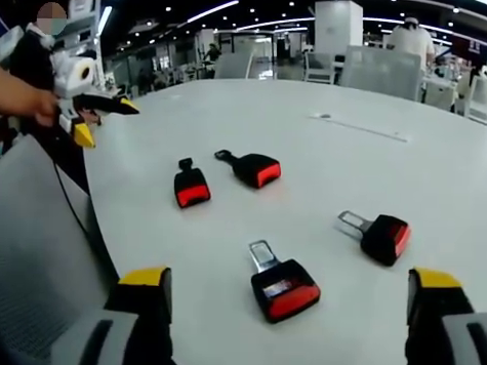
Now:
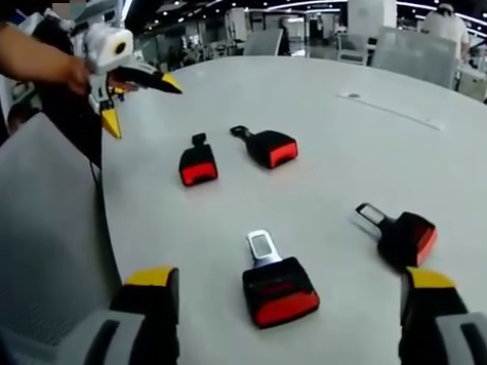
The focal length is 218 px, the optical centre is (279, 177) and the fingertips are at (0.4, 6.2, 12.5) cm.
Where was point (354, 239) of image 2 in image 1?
[339, 241]
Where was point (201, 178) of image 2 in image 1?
[195, 200]
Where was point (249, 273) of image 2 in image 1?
[257, 276]
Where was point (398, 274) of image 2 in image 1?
[383, 266]
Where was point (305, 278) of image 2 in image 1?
[306, 275]
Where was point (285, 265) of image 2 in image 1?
[287, 266]
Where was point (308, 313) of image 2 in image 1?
[311, 304]
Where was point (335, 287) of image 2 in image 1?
[331, 281]
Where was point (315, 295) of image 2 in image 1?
[316, 288]
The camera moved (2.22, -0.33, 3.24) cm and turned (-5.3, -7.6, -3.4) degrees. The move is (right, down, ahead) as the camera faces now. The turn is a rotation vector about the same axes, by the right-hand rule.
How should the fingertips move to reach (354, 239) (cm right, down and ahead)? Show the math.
In image 1: (339, 241)
Lens distortion: too large to triangulate
Depth ≈ 19.4 cm
Right of the camera ≈ 7.1 cm
Down from the camera ≈ 5.9 cm
From the fingertips = (right, down, depth) − fingertips = (7.1, 5.9, 19.4) − (0.4, 6.2, 12.5) = (6.7, -0.3, 6.9) cm
Is that point where the fingertips would close? no
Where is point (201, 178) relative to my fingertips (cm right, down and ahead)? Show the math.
In image 1: (195, 200)
Lens distortion: small
With the camera's turn undone = (195, 200) rotated by (5.3, 7.6, 3.4) degrees = (226, 175)
Parallax in x = 226 − 201 = 25 px
Pixels from centre = 226 − 279 = -53 px
Depth = (focal length × move right − pixels from centre × move ahead) ÷ parallax = (218 × 2.22 − (-53) × 3.24) ÷ 25 = (483.96 − (-171.72)) ÷ 25 = 655.68 ÷ 25 = 26.2 cm
Right of the camera ≈ -9.9 cm
Down from the camera ≈ 0.2 cm
From the fingertips = (right, down, depth) − fingertips = (-9.9, 0.2, 26.2) − (0.4, 6.2, 12.5) = (-10.3, -6.0, 13.7) cm
Is that point where the fingertips would close? no
